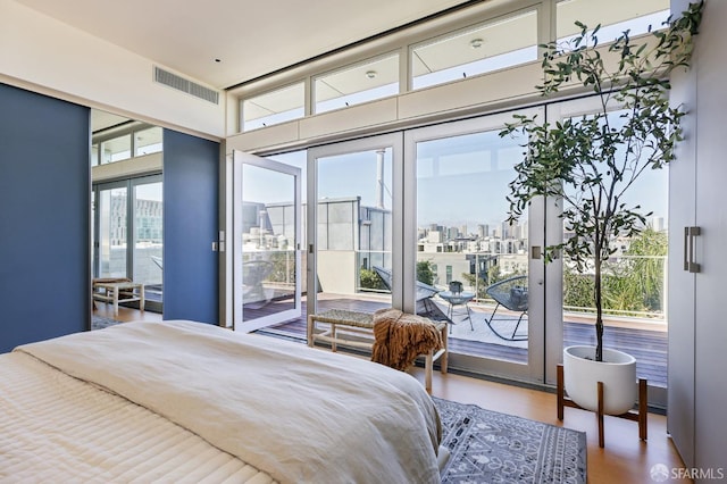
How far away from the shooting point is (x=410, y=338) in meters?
2.69

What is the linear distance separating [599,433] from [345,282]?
256 cm

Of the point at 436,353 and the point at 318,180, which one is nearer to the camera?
the point at 436,353

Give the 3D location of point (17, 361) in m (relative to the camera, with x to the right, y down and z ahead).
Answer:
(-1.44, 0.50, 1.47)

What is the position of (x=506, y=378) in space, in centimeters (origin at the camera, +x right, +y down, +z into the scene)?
(113, 108, 279)

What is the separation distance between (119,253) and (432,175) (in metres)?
4.36

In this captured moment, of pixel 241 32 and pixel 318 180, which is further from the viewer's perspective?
pixel 318 180

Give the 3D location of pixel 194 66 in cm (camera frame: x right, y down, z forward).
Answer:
(-177, -184, 371)

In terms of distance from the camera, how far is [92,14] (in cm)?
282

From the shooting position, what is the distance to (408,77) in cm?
318

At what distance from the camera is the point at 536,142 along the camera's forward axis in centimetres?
214

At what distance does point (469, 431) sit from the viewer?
2045mm

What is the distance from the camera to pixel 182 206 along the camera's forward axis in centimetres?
399

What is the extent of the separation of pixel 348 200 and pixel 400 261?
0.93 meters

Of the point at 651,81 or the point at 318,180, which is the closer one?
the point at 651,81

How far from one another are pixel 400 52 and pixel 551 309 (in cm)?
255

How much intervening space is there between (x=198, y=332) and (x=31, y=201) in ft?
7.37

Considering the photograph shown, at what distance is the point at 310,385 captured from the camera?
1203 mm

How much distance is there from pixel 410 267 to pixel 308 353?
73.3 inches

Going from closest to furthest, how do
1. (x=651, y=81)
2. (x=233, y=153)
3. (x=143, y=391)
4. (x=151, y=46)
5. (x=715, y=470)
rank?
(x=143, y=391) → (x=715, y=470) → (x=651, y=81) → (x=151, y=46) → (x=233, y=153)

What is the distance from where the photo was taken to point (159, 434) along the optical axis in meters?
0.94

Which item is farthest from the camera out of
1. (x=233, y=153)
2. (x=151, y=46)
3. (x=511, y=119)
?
(x=233, y=153)

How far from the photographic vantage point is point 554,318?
2635mm
